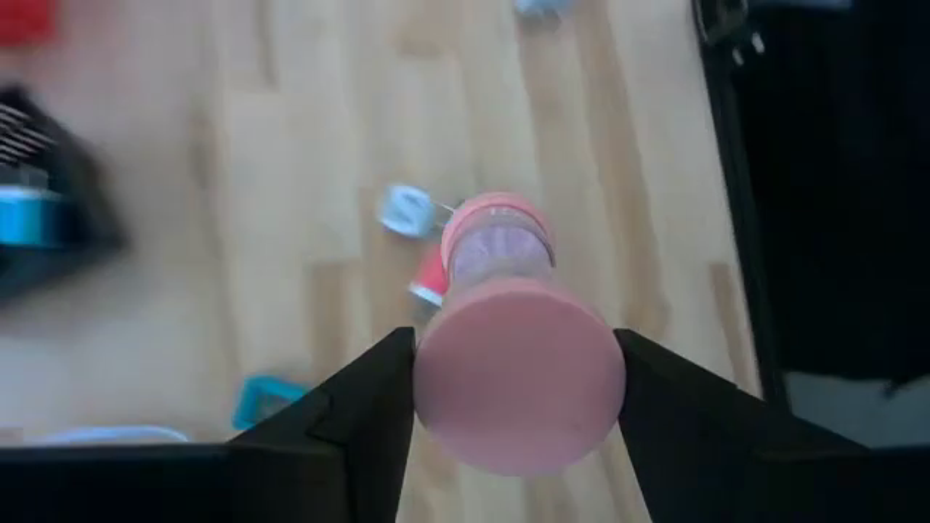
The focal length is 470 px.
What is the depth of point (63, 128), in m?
0.342
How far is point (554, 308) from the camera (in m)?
0.091
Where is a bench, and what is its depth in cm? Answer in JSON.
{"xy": [291, 218], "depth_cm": 35.7}
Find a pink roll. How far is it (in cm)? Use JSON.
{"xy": [512, 349], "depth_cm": 9.4}
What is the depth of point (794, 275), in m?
0.400
